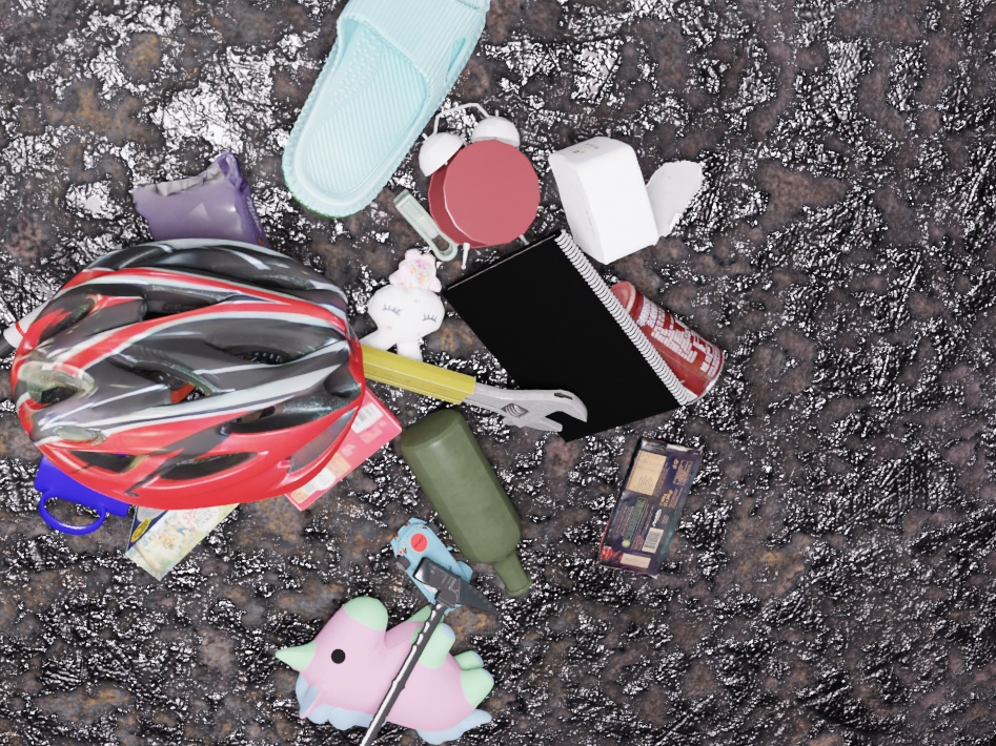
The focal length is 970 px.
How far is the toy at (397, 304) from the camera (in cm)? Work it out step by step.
Edges: (416, 248), (384, 350)
True size ≈ 10.1 cm
Apparent size = sqrt((416 - 384)^2 + (350 - 248)^2) = 107 px
Depth = focal length * true size / apparent size = 970 * 10.1 / 107 = 91.6 cm
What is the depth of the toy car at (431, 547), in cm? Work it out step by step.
Edges: (415, 518), (468, 582)
True size ≈ 8.6 cm
Apparent size = sqrt((468 - 415)^2 + (582 - 518)^2) = 83 px
Depth = focal length * true size / apparent size = 970 * 8.6 / 83 = 100.5 cm
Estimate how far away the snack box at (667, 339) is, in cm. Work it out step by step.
Edges: (610, 286), (720, 373)
True size ≈ 13.6 cm
Apparent size = sqrt((720 - 610)^2 + (373 - 286)^2) = 140 px
Depth = focal length * true size / apparent size = 970 * 13.6 / 140 = 94.2 cm
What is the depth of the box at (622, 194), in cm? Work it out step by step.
Edges: (554, 179), (703, 179)
True size ≈ 13.4 cm
Apparent size = 703 - 554 = 149 px
Depth = focal length * true size / apparent size = 970 * 13.4 / 149 = 87.2 cm
